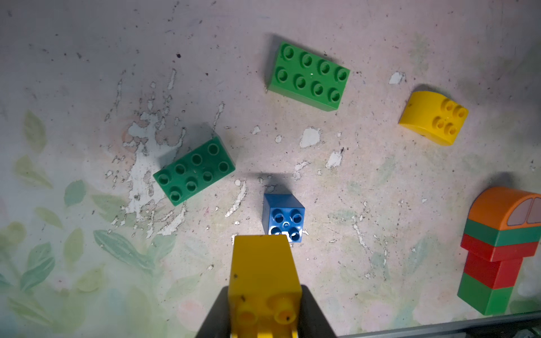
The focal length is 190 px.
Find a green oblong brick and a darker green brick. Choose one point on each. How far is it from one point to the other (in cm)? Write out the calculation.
Green oblong brick: at (308, 75), depth ≈ 15.7 cm
Darker green brick: at (194, 171), depth ≈ 16.4 cm
Gap in the image plane ≈ 12.2 cm
Depth gap = 16.4 − 15.7 = 0.7 cm
Straight-line distance = √(gap in the image plane² + depth gap²) = √(12.2² + 0.7²) = 12.2 cm
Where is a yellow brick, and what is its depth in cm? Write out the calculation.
Position in the image: (265, 281)
Opposite edges: (228, 286), (301, 286)
Apparent span = 301 − 228 = 73 px
True span ≈ 3.1 cm
Depth = focal length × true span ÷ apparent span = 190 × 3.1 ÷ 73 = 8.1 cm
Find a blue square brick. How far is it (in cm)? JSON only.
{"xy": [283, 217], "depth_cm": 16.2}
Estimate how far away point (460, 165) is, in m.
0.221
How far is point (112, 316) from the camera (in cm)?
20.5
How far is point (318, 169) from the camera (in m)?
0.198
